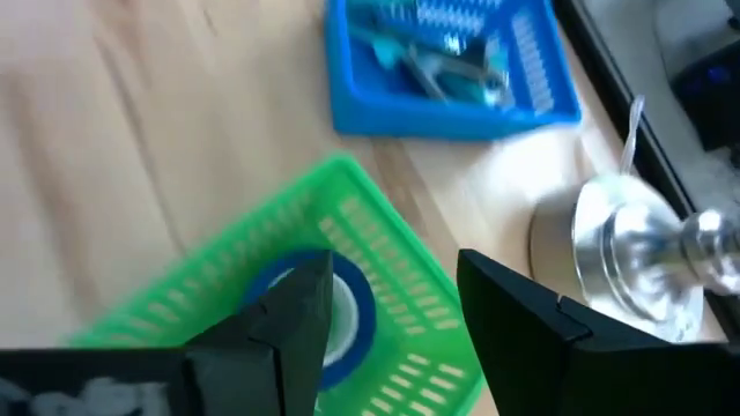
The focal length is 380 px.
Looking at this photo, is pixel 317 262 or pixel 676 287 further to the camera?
pixel 676 287

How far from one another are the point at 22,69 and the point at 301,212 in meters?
0.14

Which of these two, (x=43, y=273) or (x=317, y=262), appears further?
(x=43, y=273)

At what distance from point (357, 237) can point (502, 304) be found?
0.312ft

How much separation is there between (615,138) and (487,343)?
313 mm

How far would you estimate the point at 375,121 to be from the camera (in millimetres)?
199

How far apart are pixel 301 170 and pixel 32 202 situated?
0.385 ft

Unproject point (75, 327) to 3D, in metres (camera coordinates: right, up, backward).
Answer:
(-0.118, -0.049, -0.152)

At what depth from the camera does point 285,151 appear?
0.680 feet

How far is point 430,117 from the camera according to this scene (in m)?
0.19

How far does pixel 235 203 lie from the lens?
0.19 metres

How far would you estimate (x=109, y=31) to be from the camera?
189mm

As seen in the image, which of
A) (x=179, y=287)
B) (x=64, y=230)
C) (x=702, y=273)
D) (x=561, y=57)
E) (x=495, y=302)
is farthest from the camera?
(x=561, y=57)

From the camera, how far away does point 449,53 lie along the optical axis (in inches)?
9.30

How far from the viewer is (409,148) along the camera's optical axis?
240 mm

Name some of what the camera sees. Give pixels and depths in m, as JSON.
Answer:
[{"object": "blue tape roll", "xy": [348, 312], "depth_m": 0.168}]

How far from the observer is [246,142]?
20.0 centimetres

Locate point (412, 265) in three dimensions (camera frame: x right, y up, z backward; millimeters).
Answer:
(19, -26, -166)
